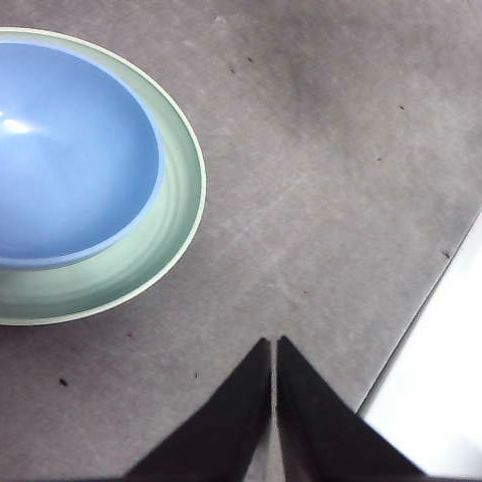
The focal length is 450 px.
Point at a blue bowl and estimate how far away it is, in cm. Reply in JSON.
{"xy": [53, 166], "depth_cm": 28.1}
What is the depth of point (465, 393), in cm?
36.0
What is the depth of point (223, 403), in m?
0.09
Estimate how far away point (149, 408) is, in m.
0.27
